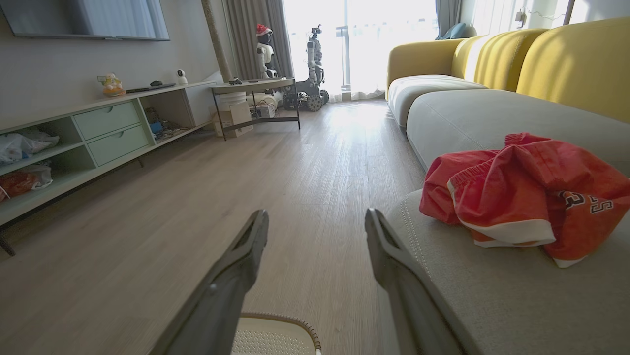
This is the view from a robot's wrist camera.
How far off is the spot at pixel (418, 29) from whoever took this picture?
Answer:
3.347 m or so.
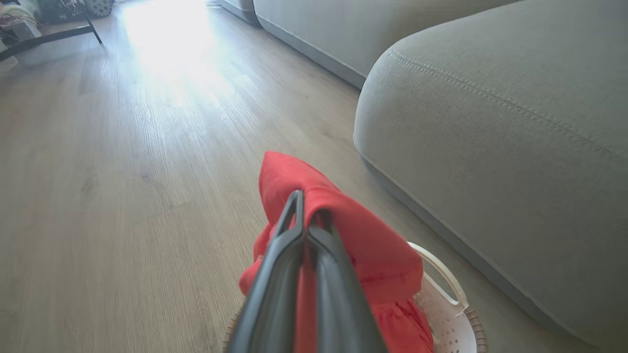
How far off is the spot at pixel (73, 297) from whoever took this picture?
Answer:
0.484 m or so.
